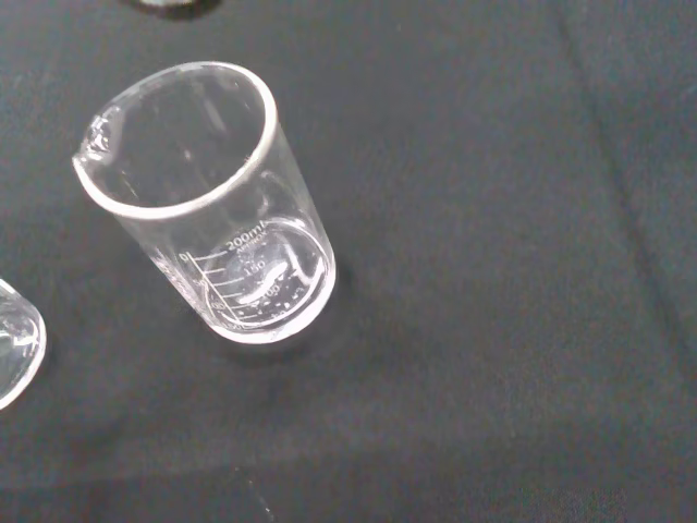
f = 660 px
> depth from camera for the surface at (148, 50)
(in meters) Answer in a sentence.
From where the picture was taken, the surface at (148, 50) is about 0.42 metres away.
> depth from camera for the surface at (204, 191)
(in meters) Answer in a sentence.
From where the picture was taken, the surface at (204, 191) is about 0.27 metres away.
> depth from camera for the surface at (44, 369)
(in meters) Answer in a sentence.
From where the picture was taken, the surface at (44, 369) is about 0.30 metres away.
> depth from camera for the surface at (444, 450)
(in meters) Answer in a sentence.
From where the picture was taken, the surface at (444, 450) is about 0.24 metres away.
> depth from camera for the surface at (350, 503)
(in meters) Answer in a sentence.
From where the picture was taken, the surface at (350, 503) is about 0.24 metres away.
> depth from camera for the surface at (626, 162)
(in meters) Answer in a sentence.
From where the picture was taken, the surface at (626, 162) is about 0.30 metres away.
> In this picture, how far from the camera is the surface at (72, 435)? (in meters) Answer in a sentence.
The distance between the lens and the surface at (72, 435) is 0.28 metres.
